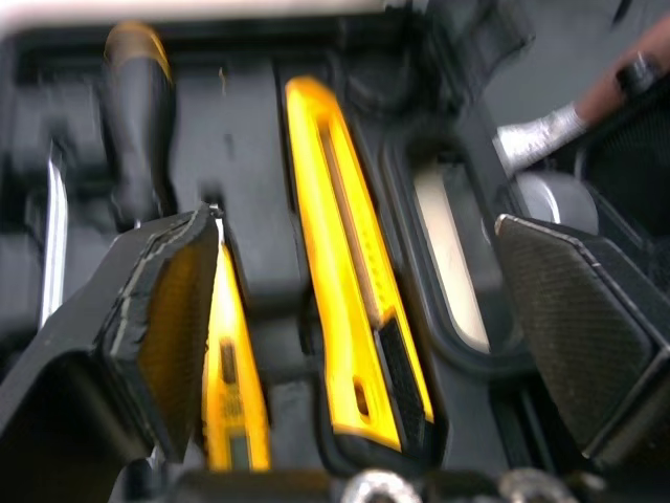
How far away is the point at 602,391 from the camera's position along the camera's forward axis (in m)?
0.066

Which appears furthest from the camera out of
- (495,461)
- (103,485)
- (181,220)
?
(495,461)

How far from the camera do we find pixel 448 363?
14.5 centimetres

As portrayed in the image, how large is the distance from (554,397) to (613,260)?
0.094 ft

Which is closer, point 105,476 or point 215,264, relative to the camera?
point 105,476

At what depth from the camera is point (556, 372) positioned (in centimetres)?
7.8

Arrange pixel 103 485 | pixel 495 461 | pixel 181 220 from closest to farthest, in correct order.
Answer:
pixel 103 485, pixel 181 220, pixel 495 461

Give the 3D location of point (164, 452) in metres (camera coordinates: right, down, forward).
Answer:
(-0.028, 0.034, 0.068)

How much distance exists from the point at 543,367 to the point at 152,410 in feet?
0.238

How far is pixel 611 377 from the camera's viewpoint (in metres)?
0.064

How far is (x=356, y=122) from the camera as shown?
19.5cm

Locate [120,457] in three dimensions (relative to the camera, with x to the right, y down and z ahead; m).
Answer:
(-0.034, 0.033, 0.065)

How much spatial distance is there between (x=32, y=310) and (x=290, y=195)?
9.6cm

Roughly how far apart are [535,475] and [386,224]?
0.119m

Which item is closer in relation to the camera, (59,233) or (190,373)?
(190,373)

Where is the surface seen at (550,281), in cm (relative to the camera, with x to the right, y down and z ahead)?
(4.2, 0.6, 8.0)

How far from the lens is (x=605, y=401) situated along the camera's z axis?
65mm

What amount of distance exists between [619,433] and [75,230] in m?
0.155

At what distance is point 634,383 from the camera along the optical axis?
0.060 metres

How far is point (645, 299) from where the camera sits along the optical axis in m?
0.063

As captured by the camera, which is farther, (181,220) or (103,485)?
(181,220)

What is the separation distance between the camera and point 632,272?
0.222ft

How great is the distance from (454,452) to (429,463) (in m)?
0.011
